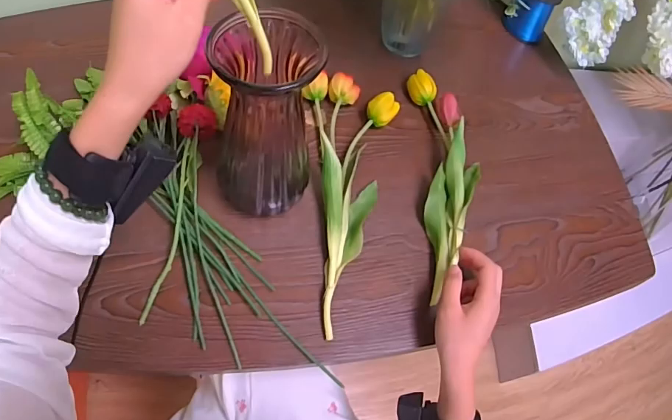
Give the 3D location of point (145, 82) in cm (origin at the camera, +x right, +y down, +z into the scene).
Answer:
(-11.2, -7.5, 24.3)

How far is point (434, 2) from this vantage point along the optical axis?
564 millimetres

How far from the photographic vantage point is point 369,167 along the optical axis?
0.551 m

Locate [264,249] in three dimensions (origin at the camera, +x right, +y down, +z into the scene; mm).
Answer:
(-77, 43, 489)

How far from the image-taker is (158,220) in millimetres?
458

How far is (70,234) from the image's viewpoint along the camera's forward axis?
261 millimetres

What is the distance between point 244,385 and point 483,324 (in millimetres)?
296

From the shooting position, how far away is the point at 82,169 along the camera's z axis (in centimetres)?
25.6

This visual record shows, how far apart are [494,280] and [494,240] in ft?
0.329

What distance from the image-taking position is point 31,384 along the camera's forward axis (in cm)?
23.7

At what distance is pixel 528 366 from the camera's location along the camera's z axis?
105.1 cm

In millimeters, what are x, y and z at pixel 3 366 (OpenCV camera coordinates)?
(-212, 117, 233)

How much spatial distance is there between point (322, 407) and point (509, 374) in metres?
0.796

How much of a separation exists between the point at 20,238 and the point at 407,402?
1.347 ft

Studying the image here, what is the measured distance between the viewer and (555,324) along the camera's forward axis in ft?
3.380

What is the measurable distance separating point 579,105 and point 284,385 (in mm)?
618

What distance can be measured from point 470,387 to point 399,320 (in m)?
0.109

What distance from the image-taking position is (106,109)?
0.240 m
